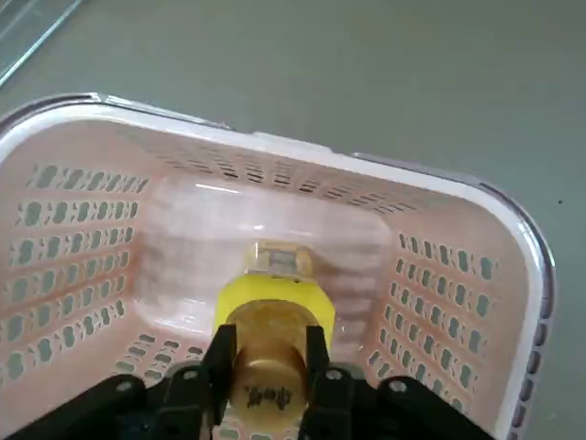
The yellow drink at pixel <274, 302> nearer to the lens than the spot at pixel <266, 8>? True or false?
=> True
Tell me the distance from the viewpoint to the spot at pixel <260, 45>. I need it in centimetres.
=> 34.1 centimetres
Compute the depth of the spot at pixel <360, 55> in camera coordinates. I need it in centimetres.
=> 34.6 centimetres
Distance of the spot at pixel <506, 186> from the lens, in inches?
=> 14.2 inches
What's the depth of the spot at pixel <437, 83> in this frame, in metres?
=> 0.351 metres
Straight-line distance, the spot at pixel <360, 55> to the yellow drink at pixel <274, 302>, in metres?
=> 0.268 metres
